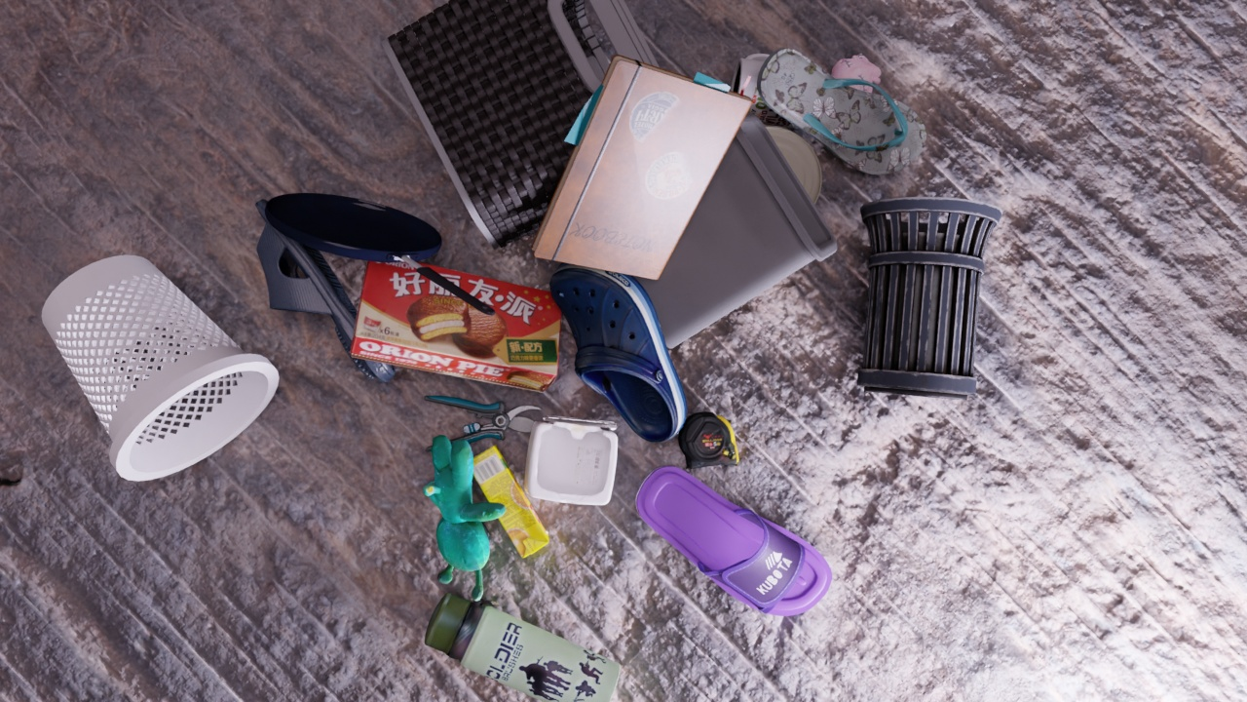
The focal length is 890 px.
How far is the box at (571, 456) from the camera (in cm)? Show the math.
Edge pixels: (526, 461), (617, 461)
Real size ≈ 10.7 cm
Size in pixels = 617 − 526 = 91 px
Depth = focal length × real size ÷ size in pixels = 890 × 10.7 ÷ 91 = 104.6 cm
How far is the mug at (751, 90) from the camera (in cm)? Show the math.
Edge pixels: (762, 53), (791, 130)
Real size ≈ 10.6 cm
Size in pixels = √((791 − 762)² + (130 − 53)²) = 82 px
Depth = focal length × real size ÷ size in pixels = 890 × 10.6 ÷ 82 = 115.0 cm
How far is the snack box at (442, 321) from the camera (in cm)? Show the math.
Edge pixels: (358, 305), (559, 342)
Real size ≈ 24.1 cm
Size in pixels = √((559 − 358)² + (342 − 305)²) = 204 px
Depth = focal length × real size ÷ size in pixels = 890 × 24.1 ÷ 204 = 105.1 cm
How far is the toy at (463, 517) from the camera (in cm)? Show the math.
Edge pixels: (468, 443), (441, 583)
Real size ≈ 17.0 cm
Size in pixels = √((468 − 441)² + (583 − 443)²) = 143 px
Depth = focal length × real size ÷ size in pixels = 890 × 17.0 ÷ 143 = 105.8 cm
